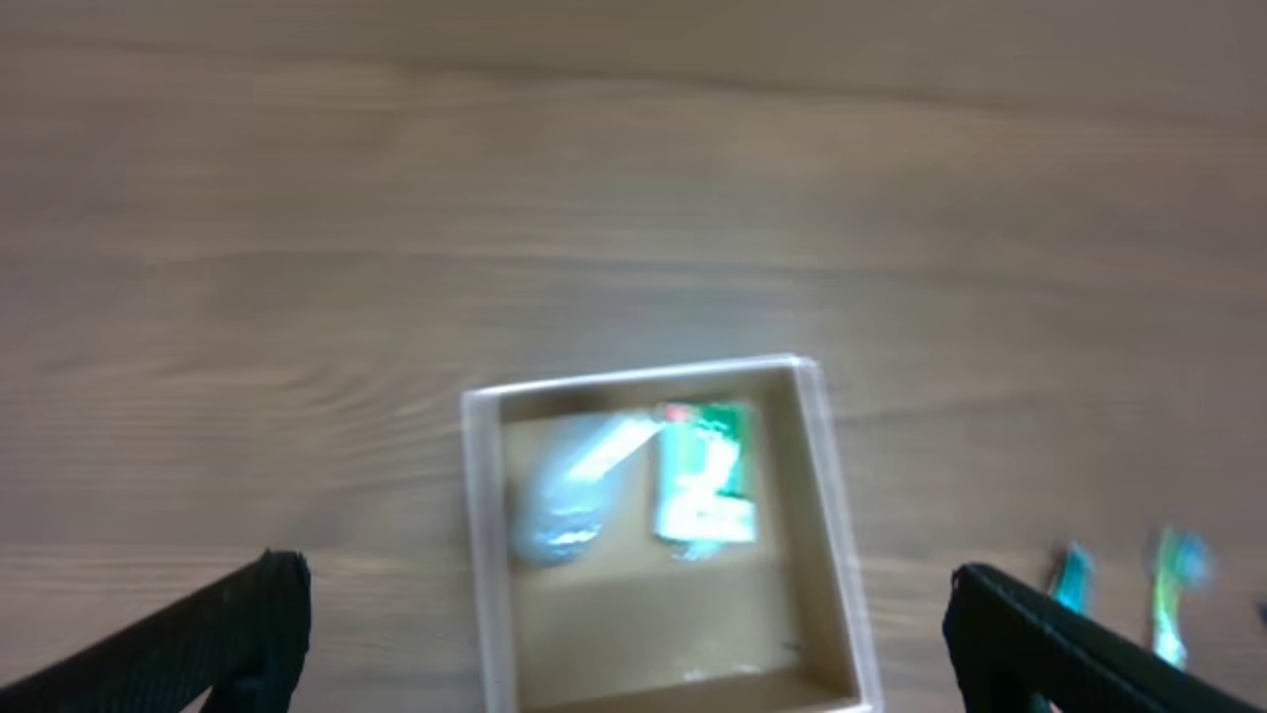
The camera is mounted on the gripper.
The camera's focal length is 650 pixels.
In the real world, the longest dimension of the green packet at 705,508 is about nine centimetres.
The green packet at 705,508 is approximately six centimetres in width.
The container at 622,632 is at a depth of forty-one centimetres.
